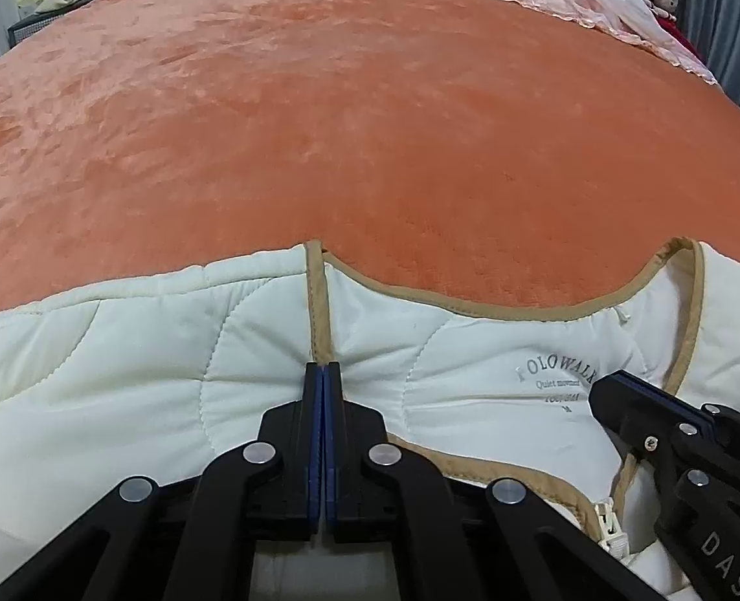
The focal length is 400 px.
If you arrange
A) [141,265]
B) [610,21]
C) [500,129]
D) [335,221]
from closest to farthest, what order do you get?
[141,265]
[335,221]
[500,129]
[610,21]

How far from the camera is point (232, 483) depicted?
0.066 metres

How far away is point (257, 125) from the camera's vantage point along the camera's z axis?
0.191 metres

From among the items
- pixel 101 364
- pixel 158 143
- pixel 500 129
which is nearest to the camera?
pixel 101 364

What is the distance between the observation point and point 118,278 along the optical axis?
12.1cm

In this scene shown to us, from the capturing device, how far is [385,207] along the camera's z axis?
15.7 centimetres

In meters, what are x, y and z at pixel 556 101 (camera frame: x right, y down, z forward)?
(0.154, -0.154, 0.264)

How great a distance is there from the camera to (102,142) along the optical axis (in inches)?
6.85

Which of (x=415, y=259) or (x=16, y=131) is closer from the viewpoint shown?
(x=415, y=259)

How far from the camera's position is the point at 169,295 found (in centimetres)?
11.7

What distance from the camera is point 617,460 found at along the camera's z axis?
0.104 m

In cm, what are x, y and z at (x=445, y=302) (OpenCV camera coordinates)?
(2.5, 0.1, 13.2)

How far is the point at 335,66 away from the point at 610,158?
20.4 cm

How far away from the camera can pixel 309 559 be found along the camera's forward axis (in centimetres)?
7.5

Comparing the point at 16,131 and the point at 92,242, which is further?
the point at 16,131

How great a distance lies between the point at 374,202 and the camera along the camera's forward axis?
159 mm

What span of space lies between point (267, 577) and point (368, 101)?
0.234 metres

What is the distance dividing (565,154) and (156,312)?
8.94 inches

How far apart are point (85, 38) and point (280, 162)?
1.505 ft

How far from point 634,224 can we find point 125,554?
0.767 ft

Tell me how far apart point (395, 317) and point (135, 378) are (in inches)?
3.22

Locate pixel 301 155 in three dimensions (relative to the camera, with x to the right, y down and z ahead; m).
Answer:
(-0.031, -0.068, 0.175)

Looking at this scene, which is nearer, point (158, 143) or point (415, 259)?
point (415, 259)
